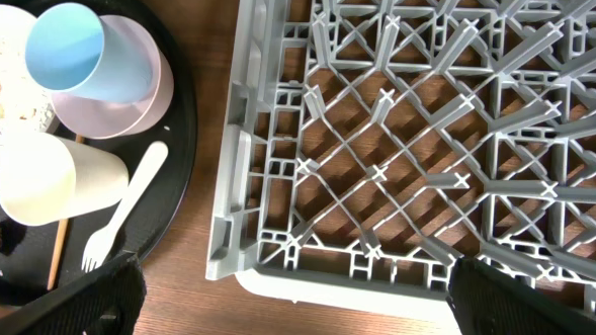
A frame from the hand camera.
distance from fingertips to the white fork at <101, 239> = 13 inches.
lateral gap from the jaws to the thin wooden chopstick at <61, 238> = Left by 10 inches.
the black tray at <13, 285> ahead of fingertips along the approach axis = 7 inches.
